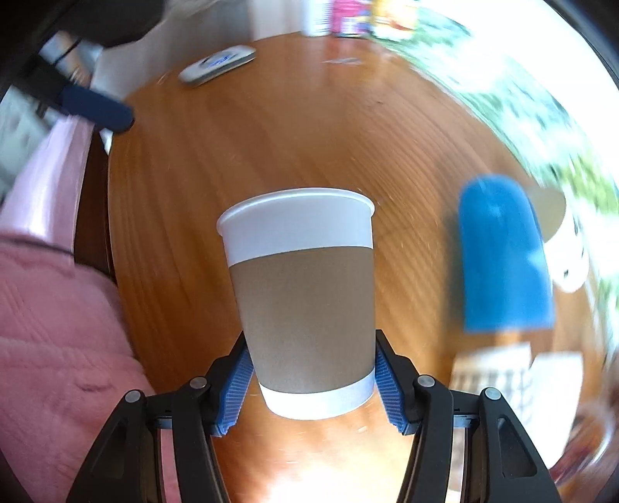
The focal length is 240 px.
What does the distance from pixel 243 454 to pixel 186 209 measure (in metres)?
0.182

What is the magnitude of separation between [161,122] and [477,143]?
36.2cm

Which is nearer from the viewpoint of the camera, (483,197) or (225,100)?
(483,197)

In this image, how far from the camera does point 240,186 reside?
6.56 inches

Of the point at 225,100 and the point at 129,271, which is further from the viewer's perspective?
the point at 225,100

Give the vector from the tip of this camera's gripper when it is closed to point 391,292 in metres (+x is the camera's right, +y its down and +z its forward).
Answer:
(0.050, -0.024, 0.020)

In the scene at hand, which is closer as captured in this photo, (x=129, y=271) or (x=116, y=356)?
(x=116, y=356)

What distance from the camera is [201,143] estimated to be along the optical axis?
7.06 inches

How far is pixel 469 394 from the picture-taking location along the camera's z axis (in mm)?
65

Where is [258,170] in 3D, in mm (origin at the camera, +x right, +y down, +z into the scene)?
(-43, -80, 170)

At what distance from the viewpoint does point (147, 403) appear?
0.061m

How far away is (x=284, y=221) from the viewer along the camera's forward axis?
7.1 cm

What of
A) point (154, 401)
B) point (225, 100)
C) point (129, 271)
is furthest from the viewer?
point (225, 100)

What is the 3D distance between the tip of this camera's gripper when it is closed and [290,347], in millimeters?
56

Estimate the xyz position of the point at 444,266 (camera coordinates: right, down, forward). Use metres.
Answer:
(0.095, -0.005, 0.155)

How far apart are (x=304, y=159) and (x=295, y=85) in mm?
123

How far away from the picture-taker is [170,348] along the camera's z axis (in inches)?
5.35

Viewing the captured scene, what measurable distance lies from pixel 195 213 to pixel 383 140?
169mm

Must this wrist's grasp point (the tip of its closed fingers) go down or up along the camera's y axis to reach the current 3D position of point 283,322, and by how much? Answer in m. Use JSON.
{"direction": "up", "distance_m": 0.021}

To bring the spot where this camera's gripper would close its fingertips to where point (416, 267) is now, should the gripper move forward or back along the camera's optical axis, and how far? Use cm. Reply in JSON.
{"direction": "forward", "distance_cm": 2.5}

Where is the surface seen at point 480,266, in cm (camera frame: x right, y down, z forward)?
(10.4, -0.4, 12.2)

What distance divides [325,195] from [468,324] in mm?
125

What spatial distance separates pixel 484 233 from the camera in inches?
4.78

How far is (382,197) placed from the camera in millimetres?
167

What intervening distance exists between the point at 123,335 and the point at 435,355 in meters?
0.227

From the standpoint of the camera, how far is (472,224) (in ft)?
0.436

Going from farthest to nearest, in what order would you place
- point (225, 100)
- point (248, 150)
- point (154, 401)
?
point (225, 100) > point (248, 150) > point (154, 401)
